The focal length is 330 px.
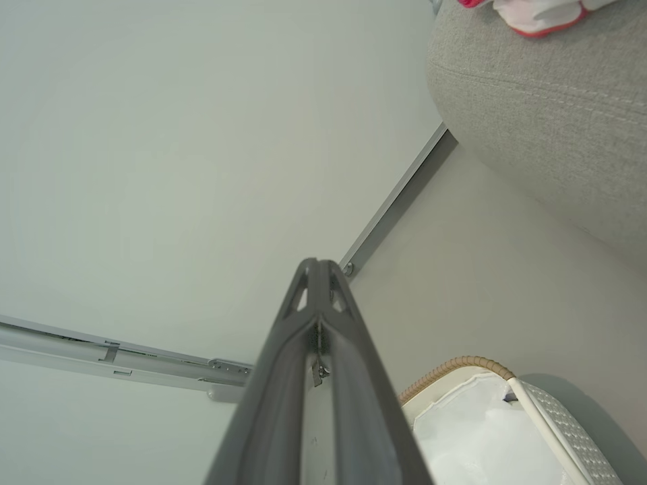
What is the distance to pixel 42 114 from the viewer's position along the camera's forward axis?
1.632ft

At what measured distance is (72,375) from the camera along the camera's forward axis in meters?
0.64

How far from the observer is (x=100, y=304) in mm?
719

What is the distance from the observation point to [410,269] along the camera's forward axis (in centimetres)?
71.4

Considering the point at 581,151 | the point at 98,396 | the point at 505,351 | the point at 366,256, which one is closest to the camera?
the point at 581,151

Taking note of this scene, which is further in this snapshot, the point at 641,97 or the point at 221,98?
the point at 221,98

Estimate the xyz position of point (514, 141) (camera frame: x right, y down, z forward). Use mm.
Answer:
(146, -77, 258)

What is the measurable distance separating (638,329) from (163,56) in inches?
28.93

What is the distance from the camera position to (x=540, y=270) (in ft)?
1.61

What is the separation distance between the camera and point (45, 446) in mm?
527

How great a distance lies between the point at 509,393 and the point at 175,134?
615mm

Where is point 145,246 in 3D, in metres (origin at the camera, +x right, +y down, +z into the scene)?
(-0.370, 0.010, 0.671)

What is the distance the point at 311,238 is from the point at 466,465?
48.7cm

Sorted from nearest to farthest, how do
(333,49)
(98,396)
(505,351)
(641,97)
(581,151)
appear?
(641,97), (581,151), (505,351), (333,49), (98,396)

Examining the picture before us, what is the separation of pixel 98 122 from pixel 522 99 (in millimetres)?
601

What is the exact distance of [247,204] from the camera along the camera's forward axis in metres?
0.67

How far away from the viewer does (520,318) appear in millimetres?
491

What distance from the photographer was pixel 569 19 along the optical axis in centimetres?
18.1

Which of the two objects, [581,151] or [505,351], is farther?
[505,351]

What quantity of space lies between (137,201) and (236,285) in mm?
288

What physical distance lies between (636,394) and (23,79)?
2.979ft

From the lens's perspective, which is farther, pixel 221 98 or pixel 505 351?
pixel 221 98

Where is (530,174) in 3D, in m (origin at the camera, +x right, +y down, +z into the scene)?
(0.169, -0.056, 0.276)
